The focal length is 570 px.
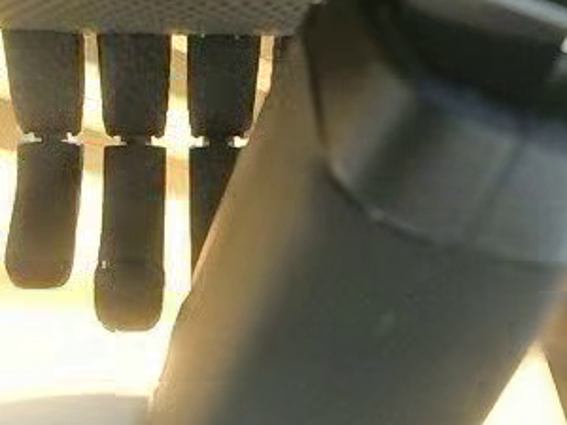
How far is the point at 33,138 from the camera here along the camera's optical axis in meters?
0.133

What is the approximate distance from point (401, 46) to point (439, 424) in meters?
0.042

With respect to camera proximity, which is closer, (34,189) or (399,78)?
(399,78)

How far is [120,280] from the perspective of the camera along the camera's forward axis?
0.138 m

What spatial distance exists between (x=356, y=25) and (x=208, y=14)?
2.7 centimetres

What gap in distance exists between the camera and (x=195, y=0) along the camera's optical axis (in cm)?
7.3

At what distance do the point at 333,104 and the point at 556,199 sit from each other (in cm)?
2.1

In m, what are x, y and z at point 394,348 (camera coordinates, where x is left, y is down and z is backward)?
(-0.011, 0.014, -0.063)

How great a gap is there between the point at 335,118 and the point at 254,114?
9.3cm

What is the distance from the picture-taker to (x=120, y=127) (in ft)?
0.469

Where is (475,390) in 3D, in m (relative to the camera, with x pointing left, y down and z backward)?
(-0.020, 0.019, -0.067)

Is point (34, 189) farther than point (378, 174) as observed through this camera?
Yes

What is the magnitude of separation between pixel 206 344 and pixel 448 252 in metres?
0.031

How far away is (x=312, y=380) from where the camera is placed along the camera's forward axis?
0.216 feet

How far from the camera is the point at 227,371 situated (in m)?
0.069

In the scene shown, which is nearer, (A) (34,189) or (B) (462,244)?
(B) (462,244)

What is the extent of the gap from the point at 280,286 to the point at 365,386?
0.048ft

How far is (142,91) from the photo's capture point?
13.7 cm

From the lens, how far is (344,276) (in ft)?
0.196

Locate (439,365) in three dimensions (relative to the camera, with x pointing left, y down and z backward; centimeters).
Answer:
(-1.6, 1.6, -6.4)

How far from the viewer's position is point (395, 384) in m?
0.065
